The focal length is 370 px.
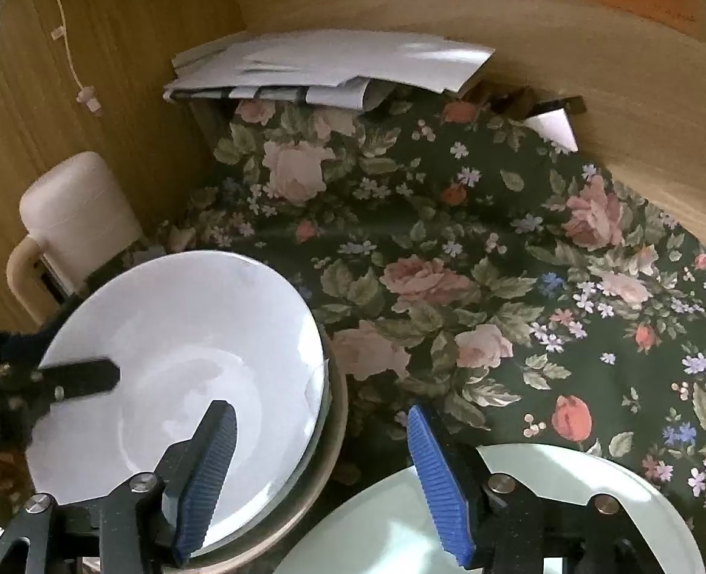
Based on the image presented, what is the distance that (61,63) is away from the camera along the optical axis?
202 mm

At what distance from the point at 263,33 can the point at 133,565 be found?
472 millimetres

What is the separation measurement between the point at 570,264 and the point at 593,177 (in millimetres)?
70

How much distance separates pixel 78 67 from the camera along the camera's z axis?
0.710ft

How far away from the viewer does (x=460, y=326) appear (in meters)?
0.227

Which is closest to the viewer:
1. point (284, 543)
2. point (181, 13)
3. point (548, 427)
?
point (284, 543)

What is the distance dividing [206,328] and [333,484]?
4.04 inches

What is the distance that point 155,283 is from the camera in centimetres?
17.6

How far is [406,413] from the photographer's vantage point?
7.47 inches

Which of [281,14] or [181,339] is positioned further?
[281,14]

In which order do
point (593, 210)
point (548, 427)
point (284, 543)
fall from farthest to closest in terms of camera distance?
point (593, 210), point (548, 427), point (284, 543)

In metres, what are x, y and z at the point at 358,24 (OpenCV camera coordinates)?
(0.011, -0.263, 0.310)

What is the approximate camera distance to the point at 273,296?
6.50 inches

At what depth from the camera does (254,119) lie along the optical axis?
0.868 ft

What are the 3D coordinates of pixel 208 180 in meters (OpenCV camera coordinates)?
(-0.124, -0.096, 0.305)

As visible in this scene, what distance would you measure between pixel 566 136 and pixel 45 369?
0.344 metres

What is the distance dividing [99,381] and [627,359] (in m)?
0.300

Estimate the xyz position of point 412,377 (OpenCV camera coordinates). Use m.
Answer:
(0.034, 0.050, 0.206)

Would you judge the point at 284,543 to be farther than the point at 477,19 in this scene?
No

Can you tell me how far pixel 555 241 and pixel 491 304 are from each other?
89 mm

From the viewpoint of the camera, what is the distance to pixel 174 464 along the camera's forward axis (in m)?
0.074

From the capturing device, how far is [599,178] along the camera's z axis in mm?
233

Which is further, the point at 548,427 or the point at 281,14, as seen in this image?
the point at 281,14
